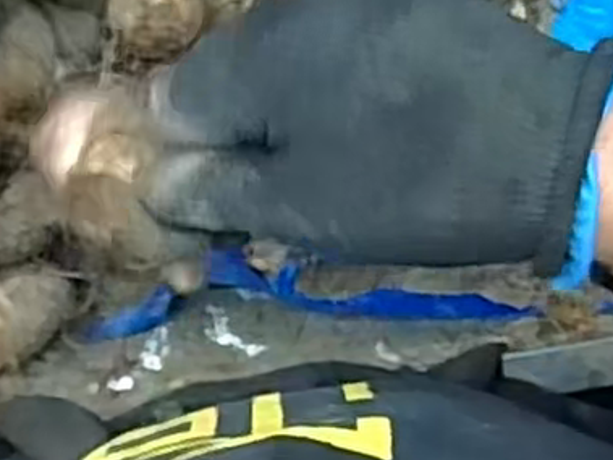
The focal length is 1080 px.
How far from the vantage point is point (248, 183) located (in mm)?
272

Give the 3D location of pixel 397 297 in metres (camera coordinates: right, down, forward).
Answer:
(0.038, 0.028, 0.445)

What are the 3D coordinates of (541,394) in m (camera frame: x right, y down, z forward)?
(0.095, 0.066, 0.429)

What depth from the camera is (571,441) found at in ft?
0.840

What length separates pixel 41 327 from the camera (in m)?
0.422

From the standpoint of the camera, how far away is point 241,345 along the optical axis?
45.8 centimetres

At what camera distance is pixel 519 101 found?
0.242 m

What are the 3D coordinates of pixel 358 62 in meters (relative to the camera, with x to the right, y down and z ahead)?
(0.012, -0.037, 0.240)

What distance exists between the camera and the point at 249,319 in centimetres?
46.0

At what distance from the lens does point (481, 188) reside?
0.245 metres

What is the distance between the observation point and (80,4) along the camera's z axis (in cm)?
30.2

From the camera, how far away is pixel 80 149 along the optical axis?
0.307 m
